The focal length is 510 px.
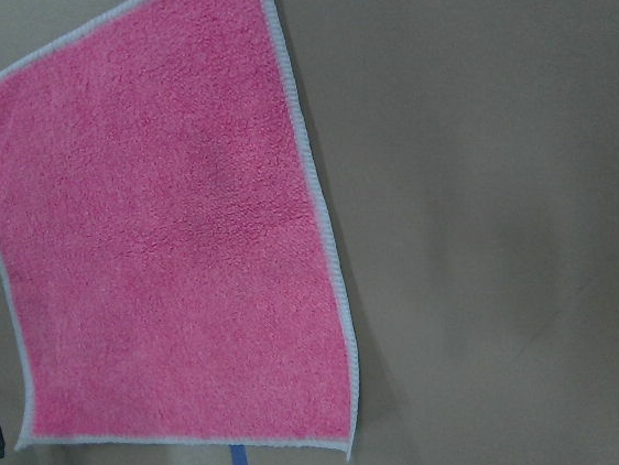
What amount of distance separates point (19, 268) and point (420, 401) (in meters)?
0.268

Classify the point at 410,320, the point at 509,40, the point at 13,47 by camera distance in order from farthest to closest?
the point at 13,47 > the point at 410,320 > the point at 509,40

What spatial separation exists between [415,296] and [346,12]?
12.7 cm

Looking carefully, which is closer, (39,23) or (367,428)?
(367,428)

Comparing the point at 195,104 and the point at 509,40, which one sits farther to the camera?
the point at 195,104

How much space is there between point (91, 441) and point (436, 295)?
0.249m

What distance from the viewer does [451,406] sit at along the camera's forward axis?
0.750 ft

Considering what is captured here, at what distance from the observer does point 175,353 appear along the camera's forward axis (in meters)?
0.286

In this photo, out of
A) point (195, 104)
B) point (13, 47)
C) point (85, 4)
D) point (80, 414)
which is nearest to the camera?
point (195, 104)

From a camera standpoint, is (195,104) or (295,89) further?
(195,104)

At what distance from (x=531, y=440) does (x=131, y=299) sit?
0.709 feet

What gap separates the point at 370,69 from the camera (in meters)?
0.218

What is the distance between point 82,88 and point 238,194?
0.387ft

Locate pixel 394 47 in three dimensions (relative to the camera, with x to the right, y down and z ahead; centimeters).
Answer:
(3.6, -7.7, 21.2)

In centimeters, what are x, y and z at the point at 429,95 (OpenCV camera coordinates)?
(4.9, -5.7, 20.9)

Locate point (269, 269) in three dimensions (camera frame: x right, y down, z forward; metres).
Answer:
(-0.020, 0.018, 0.252)

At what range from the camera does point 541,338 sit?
0.682ft

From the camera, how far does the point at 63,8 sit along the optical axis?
0.931 feet

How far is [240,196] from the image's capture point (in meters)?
0.253

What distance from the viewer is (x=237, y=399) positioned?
0.895 feet

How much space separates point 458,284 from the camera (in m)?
0.218

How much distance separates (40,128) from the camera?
1.000 ft

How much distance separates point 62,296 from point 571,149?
293mm
